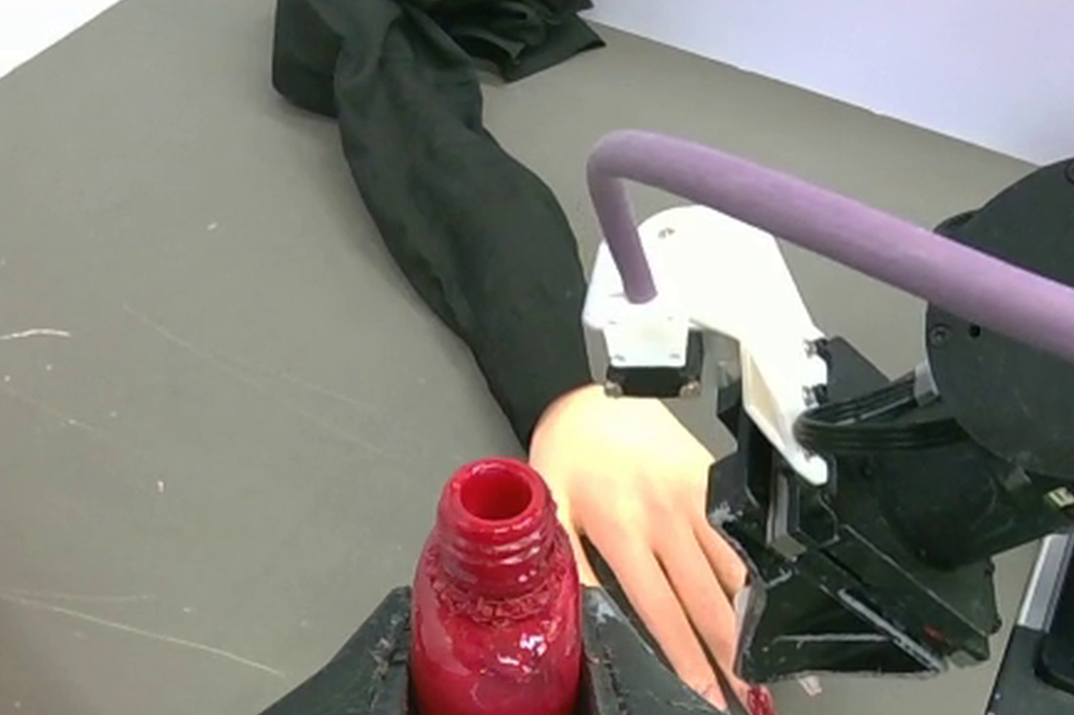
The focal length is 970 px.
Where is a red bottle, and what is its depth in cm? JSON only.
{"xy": [498, 651], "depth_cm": 10.1}
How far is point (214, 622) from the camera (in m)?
0.424
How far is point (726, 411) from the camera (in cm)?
28.5
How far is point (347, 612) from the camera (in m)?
0.428
